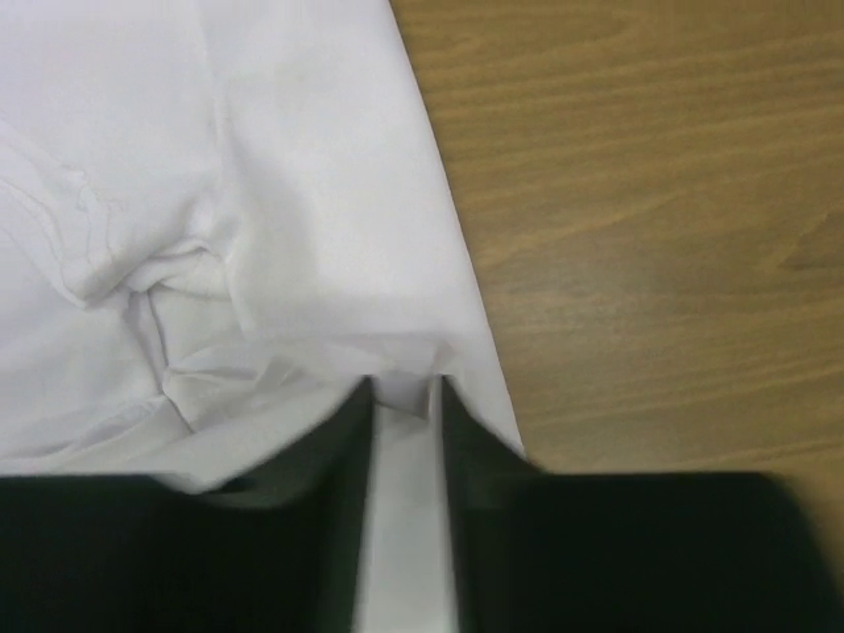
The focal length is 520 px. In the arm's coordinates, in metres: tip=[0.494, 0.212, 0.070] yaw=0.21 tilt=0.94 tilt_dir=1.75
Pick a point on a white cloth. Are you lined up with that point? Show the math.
White cloth: at (232, 240)
Spot straight below the gripper: (405, 380)
Error right in the image ≈ -0.059 m
Error up in the image ≈ 0.048 m
Image right, in the arm's axes = (cos(yaw), sin(yaw)) = (cos(0.21), sin(0.21)) = (0.978, 0.208)
Image up, in the arm's axes = (-sin(yaw), cos(yaw)) = (-0.208, 0.978)
Move = error right * image right + error up * image up = -0.059 * (0.978, 0.208) + 0.048 * (-0.208, 0.978) = (-0.068, 0.035) m
Target = tip + move = (0.494, 0.212) + (-0.068, 0.035) = (0.426, 0.247) m
Distance to move = sqrt((-0.068)^2 + 0.035^2) = 0.076 m
Lined up (within 0.02 m)? 0.076 >= 0.02, so no
